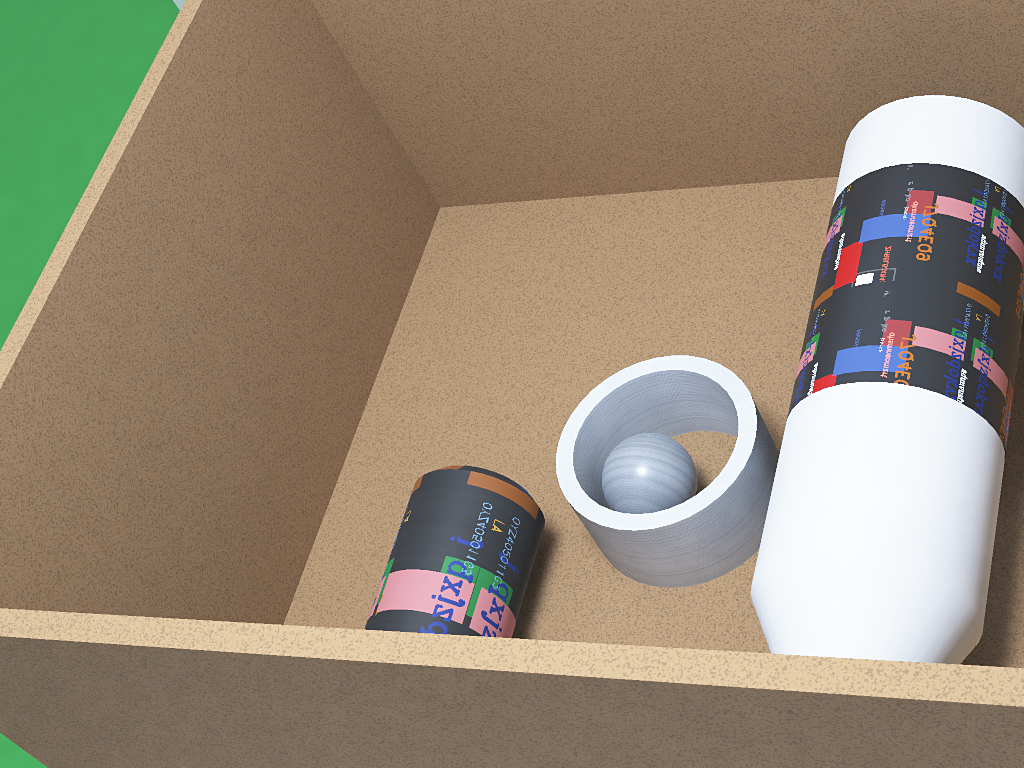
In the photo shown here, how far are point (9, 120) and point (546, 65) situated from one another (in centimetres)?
218.1

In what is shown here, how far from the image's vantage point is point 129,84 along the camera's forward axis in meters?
2.745

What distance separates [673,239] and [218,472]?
265 millimetres

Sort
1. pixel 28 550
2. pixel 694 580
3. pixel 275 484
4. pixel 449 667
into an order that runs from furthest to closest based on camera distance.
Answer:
pixel 275 484
pixel 694 580
pixel 28 550
pixel 449 667

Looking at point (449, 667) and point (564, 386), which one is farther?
point (564, 386)

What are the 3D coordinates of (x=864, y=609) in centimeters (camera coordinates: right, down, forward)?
(12.7, 8.1, 60.8)

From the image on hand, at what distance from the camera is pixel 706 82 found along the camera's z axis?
821 millimetres

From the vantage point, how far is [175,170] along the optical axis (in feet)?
2.465

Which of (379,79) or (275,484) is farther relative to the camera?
(379,79)

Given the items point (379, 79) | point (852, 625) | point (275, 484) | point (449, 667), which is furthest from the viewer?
point (379, 79)

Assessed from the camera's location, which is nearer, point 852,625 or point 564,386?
point 852,625

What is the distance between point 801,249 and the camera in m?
0.831

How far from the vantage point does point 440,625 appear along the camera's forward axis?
0.706 metres

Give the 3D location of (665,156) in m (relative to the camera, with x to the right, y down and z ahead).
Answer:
(0.079, -0.118, 0.873)

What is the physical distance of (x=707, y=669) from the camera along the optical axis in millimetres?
456

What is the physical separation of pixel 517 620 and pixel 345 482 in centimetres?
14.1

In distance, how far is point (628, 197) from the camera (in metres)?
0.903

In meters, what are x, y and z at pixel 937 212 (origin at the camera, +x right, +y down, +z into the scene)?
(0.176, -0.071, 0.697)

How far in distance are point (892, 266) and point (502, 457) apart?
0.229 m

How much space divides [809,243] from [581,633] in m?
0.231

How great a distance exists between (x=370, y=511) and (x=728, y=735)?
1.271ft

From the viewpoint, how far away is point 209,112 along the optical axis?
77.4 centimetres

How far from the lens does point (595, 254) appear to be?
88.7cm
